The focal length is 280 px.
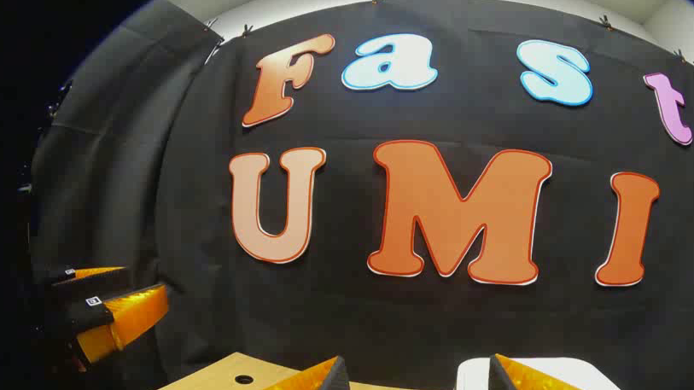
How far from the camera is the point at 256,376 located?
588 mm

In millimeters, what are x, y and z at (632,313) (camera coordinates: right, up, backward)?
(667, -290, -315)

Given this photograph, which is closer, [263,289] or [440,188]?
[440,188]

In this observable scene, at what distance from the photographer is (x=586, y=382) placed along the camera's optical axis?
0.528 ft

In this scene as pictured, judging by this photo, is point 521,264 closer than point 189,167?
Yes

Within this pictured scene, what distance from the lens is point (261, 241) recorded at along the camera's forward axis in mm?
695

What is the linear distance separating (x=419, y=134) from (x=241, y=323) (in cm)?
77.9

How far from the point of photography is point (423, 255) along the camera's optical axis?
0.540 m

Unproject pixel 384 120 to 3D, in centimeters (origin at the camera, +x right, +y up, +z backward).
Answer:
(7.7, 19.6, -61.0)

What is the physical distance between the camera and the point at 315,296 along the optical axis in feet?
2.067

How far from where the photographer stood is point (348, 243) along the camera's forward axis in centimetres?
60.5

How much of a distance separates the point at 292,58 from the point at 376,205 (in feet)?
1.983

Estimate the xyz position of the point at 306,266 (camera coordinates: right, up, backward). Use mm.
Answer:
(-105, -192, -642)

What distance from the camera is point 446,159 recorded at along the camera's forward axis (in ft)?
1.792

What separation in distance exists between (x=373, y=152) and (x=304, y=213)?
227 millimetres

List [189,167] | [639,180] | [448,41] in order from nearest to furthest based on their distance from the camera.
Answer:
[639,180]
[448,41]
[189,167]

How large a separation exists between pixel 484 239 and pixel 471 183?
0.439 ft

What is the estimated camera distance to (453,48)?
58.2cm

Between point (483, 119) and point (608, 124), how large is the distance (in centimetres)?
33.2

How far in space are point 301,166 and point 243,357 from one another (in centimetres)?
68.4

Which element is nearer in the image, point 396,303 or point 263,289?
point 396,303

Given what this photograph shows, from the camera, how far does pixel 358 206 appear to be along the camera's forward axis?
1.979ft

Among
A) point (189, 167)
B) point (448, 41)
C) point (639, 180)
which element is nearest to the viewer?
point (639, 180)
